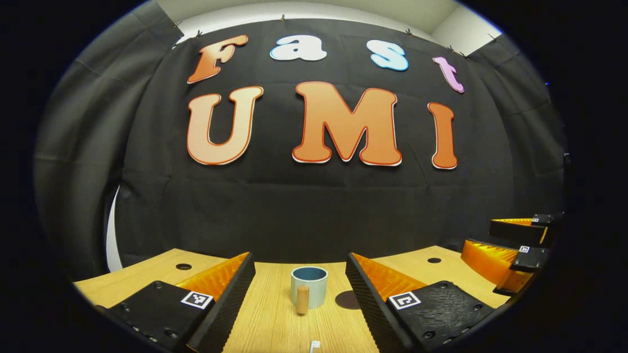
Relative to the camera, pixel (271, 227) sits at a depth of 0.593 m.
The distance from pixel (429, 127) to pixel (271, 227) is 0.773 m.
Seen from the camera, pixel (274, 308) lies at a depth of 0.328 m.
When pixel (150, 127) and pixel (162, 272) are compared by distance to the camera, the closer is pixel (162, 272).
Looking through the camera, pixel (276, 126) is about 0.581 m away.
Pixel (367, 161) has a depth from the camera of 0.600 m.
The distance from pixel (150, 127) to pixel (276, 126) is 0.620 m.
A string stretched from pixel (162, 272) to pixel (367, 161) would measure 0.859 m.
